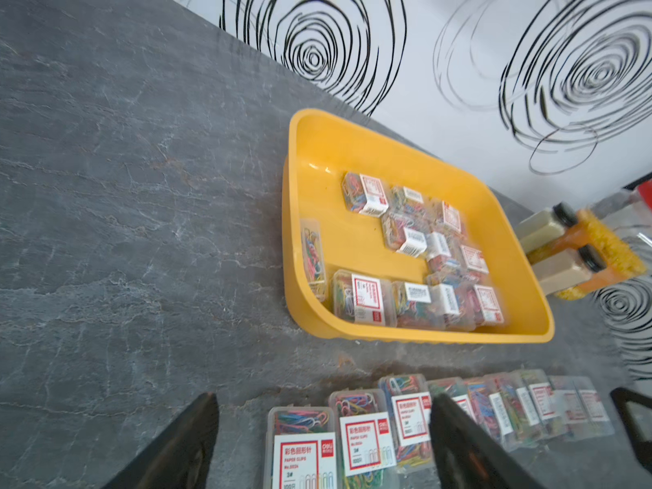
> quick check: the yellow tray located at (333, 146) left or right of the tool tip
right
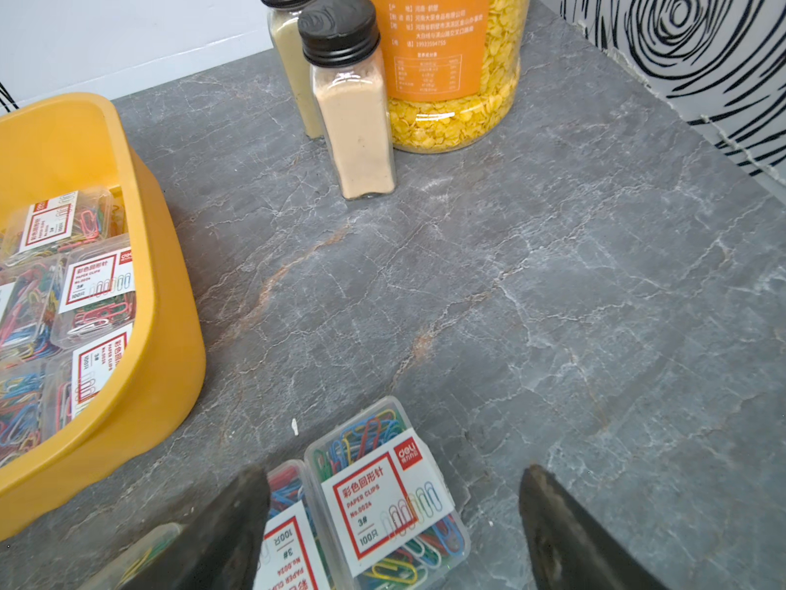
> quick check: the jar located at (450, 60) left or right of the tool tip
right
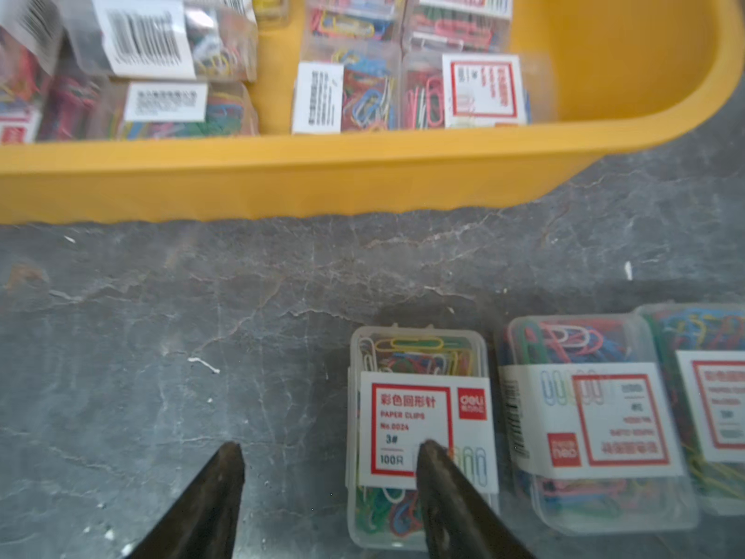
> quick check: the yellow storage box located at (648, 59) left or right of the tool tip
right
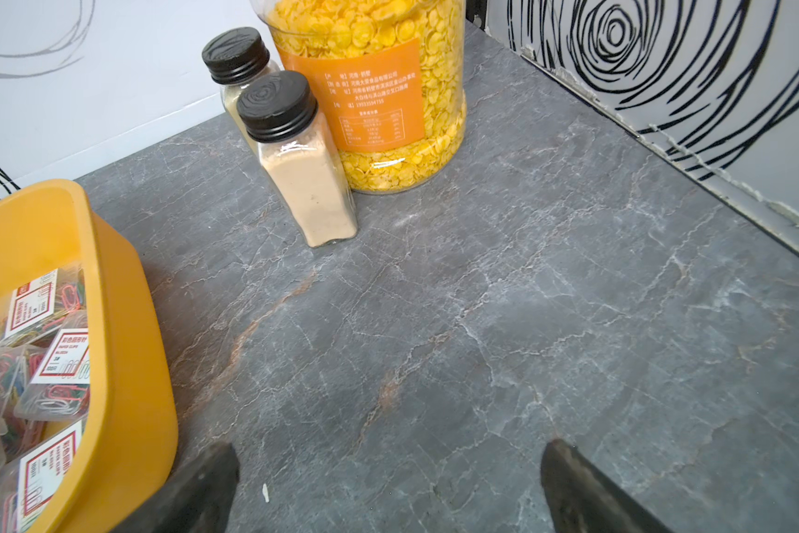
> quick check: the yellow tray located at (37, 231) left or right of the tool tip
left
